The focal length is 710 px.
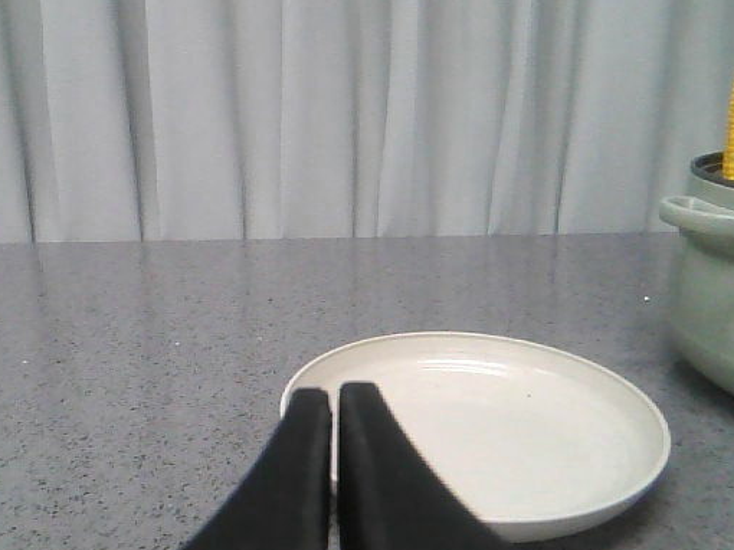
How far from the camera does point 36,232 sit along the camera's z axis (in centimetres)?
81.4

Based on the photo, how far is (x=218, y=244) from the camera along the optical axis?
80.2cm

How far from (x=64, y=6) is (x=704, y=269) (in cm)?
65.5

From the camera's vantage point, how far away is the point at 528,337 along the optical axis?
54.4 centimetres

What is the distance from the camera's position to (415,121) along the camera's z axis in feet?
2.615

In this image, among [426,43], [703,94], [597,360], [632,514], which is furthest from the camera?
[703,94]

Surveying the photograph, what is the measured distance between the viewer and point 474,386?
17.55 inches

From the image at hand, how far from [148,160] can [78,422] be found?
0.448 m

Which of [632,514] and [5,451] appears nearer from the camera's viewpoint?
[632,514]

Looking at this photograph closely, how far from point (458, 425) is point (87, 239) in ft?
1.860

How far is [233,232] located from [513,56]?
37.0 cm

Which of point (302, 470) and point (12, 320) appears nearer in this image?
point (302, 470)

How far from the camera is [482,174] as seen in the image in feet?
2.750

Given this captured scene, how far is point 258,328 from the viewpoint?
0.559 meters

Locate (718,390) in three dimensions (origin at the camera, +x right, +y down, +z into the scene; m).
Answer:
(0.219, 0.072, 0.465)

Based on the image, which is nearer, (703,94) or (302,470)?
(302,470)

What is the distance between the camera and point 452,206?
850 mm

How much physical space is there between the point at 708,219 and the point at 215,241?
558 mm

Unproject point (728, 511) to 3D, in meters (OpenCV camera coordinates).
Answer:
(0.168, 0.110, 0.348)

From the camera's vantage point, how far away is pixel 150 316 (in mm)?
588

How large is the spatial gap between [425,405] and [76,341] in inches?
10.91

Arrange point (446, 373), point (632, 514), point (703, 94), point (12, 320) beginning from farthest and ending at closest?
point (703, 94)
point (12, 320)
point (446, 373)
point (632, 514)

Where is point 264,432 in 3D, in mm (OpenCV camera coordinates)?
(-59, 90, 408)
